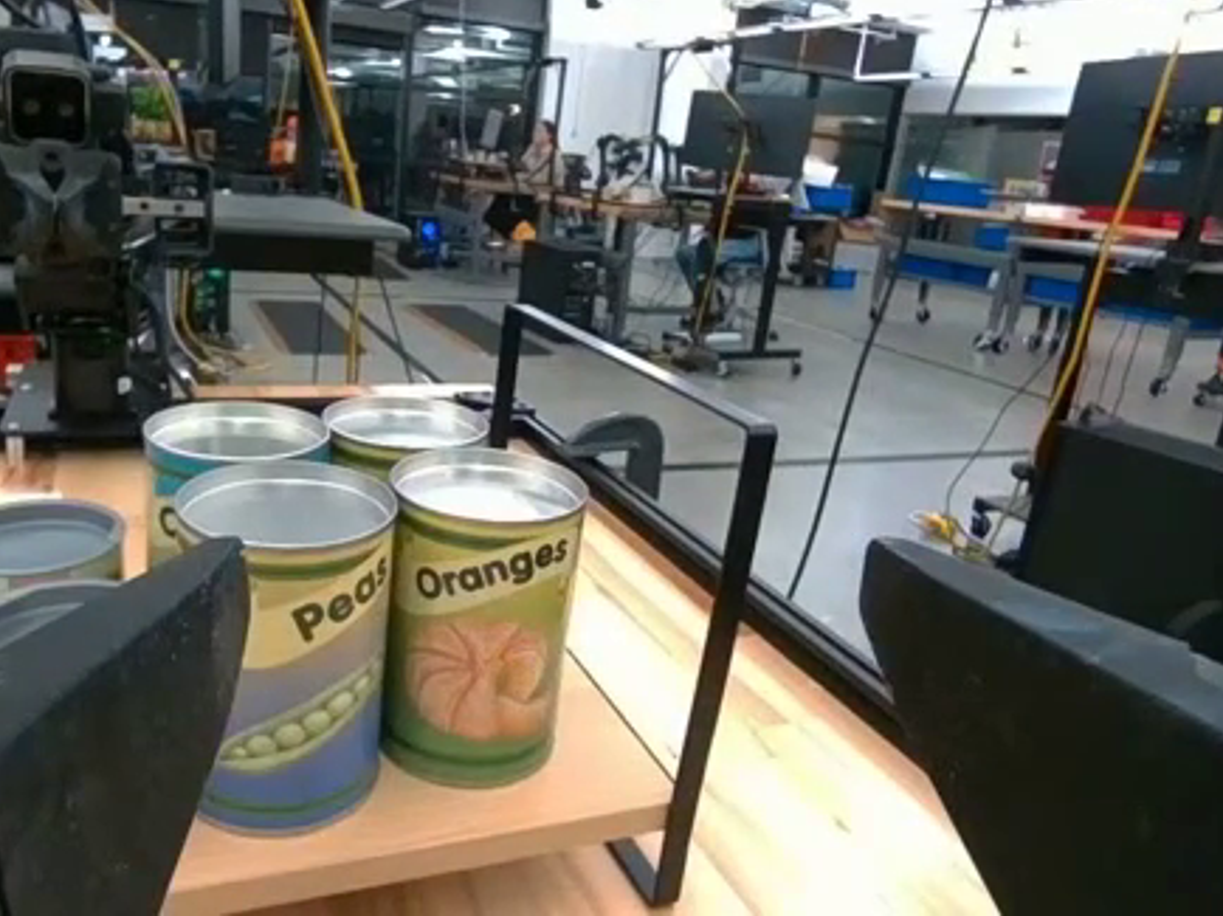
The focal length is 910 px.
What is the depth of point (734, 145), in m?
3.751
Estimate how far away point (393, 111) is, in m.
4.832
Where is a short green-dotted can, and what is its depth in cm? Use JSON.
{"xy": [387, 426], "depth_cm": 37.4}
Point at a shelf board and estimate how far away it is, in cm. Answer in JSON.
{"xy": [429, 830], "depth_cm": 29.1}
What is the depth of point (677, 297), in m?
4.923
